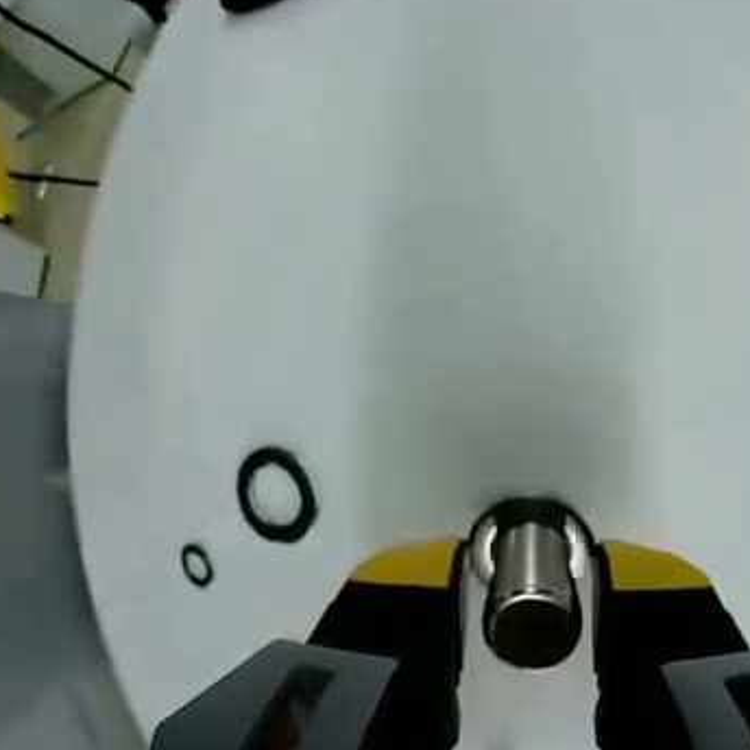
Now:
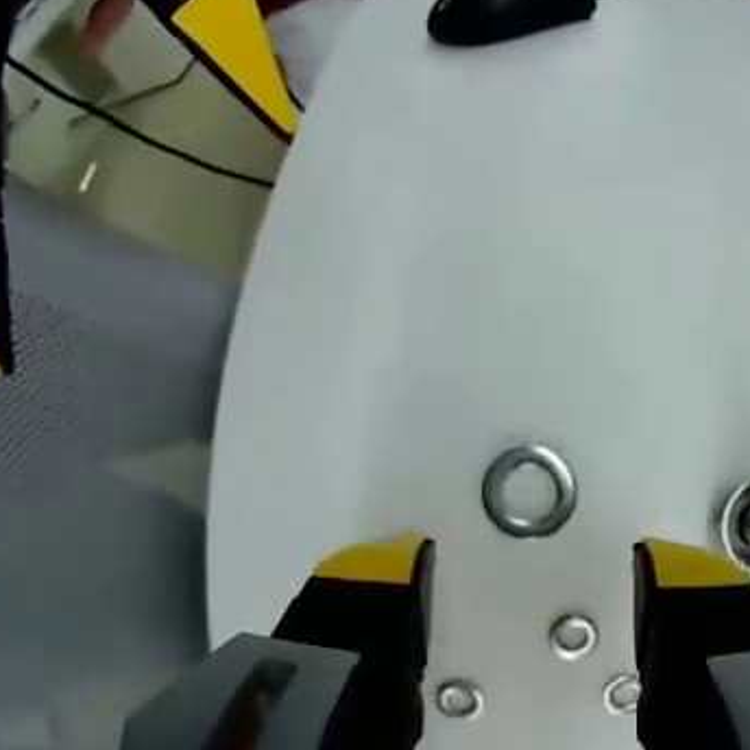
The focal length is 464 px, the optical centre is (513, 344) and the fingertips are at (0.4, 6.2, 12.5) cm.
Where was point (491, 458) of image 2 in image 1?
[243, 459]
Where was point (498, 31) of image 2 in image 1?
out of view
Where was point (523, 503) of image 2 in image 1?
[274, 503]
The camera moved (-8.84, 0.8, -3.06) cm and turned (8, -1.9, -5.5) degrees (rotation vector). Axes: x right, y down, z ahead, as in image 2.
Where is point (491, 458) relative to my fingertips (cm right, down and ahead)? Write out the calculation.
Match in image 1: (243, 459)
Lens distortion: too large to triangulate
Depth by eye: about 17.1 cm
Right of the camera = (x - centre x) * depth / focal length = (491 - 513) * 17.1 / 464 = -0.8 cm
Down from the camera = (y - centre y) * depth / focal length = (458 - 344) * 17.1 / 464 = 4.2 cm
Offset = (right, down, depth) - fingertips = (-0.8, 4.2, 17.1) - (0.4, 6.2, 12.5) = (-1.2, -2.0, 4.6) cm
Between the fingers? no
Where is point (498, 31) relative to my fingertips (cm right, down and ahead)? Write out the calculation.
Match in image 1: out of view, so can't triangulate
Depth by eye: about 22.9 cm
Right of the camera: about -0.9 cm
Down from the camera: about -18.5 cm
Offset = (right, down, depth) - fingertips = (-0.9, -18.5, 22.9) - (0.4, 6.2, 12.5) = (-1.3, -24.7, 10.4) cm
Between the fingers? no
